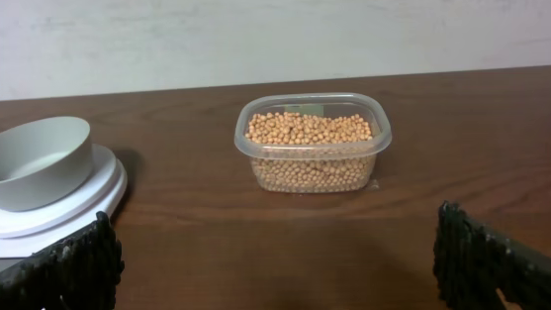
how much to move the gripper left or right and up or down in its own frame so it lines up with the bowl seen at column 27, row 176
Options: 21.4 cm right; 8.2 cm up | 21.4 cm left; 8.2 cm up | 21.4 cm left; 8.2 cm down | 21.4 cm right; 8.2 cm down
21.4 cm left; 8.2 cm down

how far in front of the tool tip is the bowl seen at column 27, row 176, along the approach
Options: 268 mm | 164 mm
164 mm

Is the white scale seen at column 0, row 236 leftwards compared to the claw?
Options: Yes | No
Yes

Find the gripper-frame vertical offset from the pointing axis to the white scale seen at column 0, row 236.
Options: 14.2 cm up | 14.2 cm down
14.2 cm down

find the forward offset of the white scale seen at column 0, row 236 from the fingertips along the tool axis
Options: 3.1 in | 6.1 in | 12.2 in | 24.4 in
6.1 in

